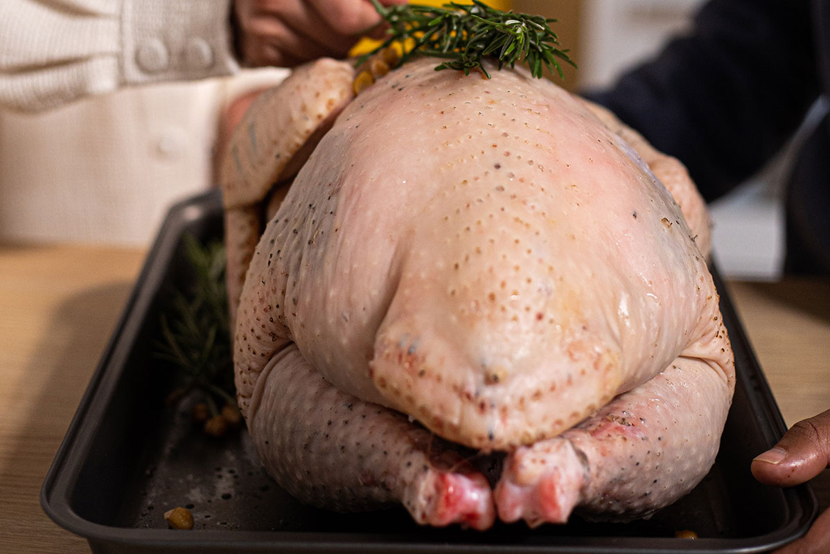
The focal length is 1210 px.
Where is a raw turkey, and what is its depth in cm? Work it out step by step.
Location: (472, 299)
Opposite edges: (226, 167), (720, 432)
Apparent size = √((720 - 226)² + (432 - 167)²) = 561 px
Real size ≈ 25.2 cm
Depth = focal length · real size / apparent size = 1210 · 25.2 / 561 = 54.4 cm
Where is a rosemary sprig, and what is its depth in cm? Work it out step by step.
Location: (199, 327)
Opposite edges: (194, 238), (213, 414)
Apparent size = √((213 - 194)² + (414 - 238)²) = 177 px
Real size ≈ 11.4 cm
Depth = focal length · real size / apparent size = 1210 · 11.4 / 177 = 77.9 cm
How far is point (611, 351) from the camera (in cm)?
51.2
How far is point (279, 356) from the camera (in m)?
0.60
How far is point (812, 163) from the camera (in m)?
1.04
